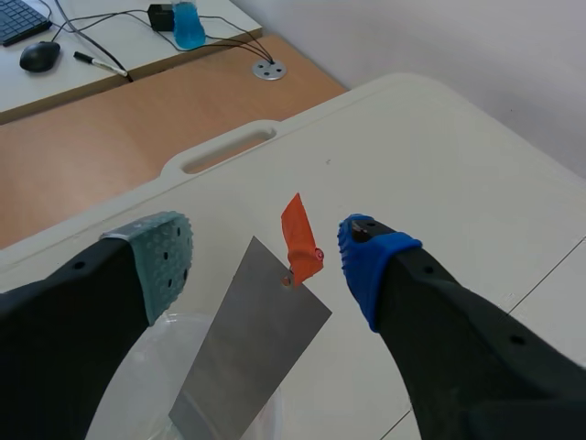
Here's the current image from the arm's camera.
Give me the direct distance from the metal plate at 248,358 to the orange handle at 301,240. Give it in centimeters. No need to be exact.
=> 8
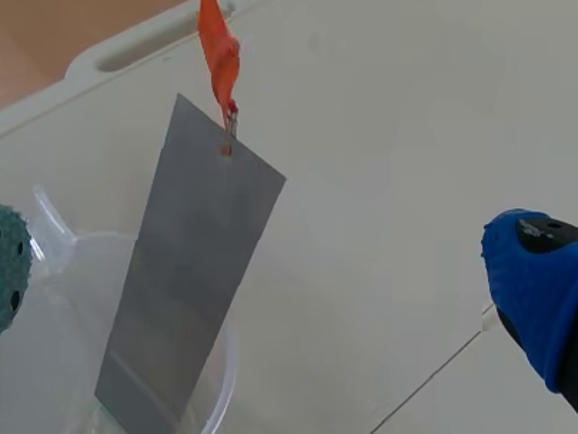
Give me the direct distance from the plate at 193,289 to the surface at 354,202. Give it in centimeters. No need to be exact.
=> 14
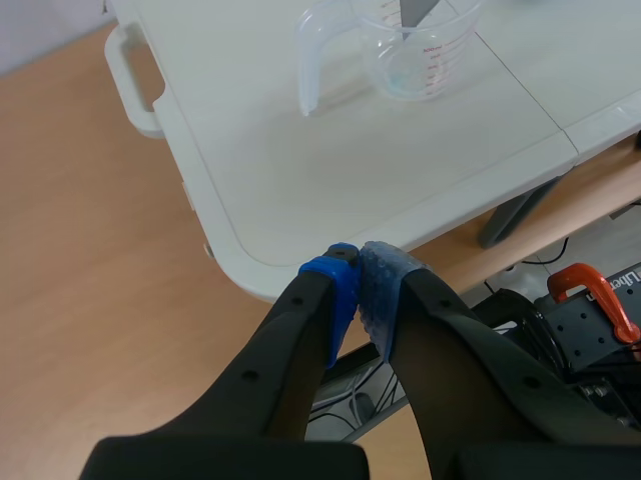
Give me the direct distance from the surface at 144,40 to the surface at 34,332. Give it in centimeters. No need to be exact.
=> 42
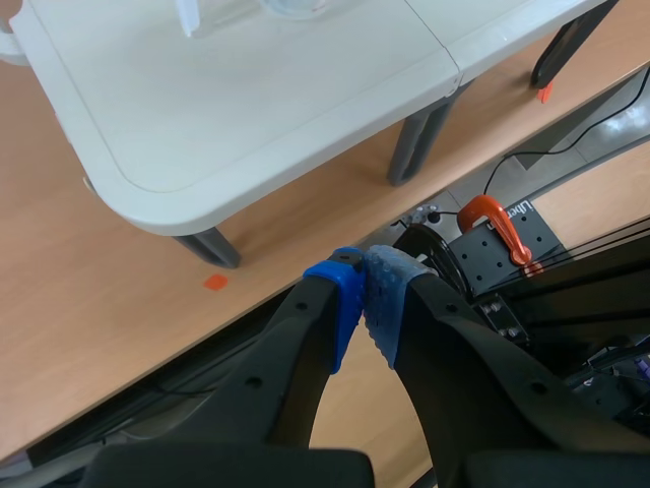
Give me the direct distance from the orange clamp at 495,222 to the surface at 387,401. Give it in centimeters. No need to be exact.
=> 24
